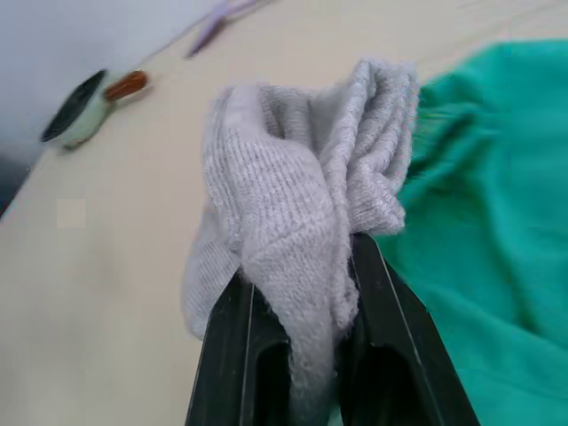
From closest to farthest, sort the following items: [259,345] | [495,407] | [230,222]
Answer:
1. [259,345]
2. [230,222]
3. [495,407]

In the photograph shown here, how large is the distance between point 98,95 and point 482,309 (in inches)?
25.69

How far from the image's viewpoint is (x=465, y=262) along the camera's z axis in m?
0.16

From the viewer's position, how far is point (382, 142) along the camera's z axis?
0.10 meters

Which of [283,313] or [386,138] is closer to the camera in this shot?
[283,313]

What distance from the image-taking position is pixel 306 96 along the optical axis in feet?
0.35

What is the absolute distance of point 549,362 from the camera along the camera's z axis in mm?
123

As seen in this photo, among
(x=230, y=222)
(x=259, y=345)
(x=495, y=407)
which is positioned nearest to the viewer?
(x=259, y=345)

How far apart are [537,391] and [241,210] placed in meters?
0.13

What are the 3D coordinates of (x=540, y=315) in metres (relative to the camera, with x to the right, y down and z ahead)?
(0.099, 0.041, 0.132)

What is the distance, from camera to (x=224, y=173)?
0.08 metres

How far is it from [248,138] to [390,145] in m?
0.04

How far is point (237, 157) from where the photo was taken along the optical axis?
7.4cm

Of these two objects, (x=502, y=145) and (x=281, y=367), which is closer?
(x=281, y=367)

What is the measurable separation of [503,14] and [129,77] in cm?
52.5

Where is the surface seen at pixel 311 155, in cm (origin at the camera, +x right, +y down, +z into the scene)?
(0.6, -1.2, 7.6)

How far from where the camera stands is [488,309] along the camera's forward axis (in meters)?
0.14

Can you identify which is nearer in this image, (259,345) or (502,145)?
(259,345)

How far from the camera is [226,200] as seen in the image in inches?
3.08

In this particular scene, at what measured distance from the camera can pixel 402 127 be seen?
103 mm

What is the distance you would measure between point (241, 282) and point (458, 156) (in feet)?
0.47

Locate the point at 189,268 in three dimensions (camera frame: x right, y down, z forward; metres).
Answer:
(-0.028, 0.017, 0.102)

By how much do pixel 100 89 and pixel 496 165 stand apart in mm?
644
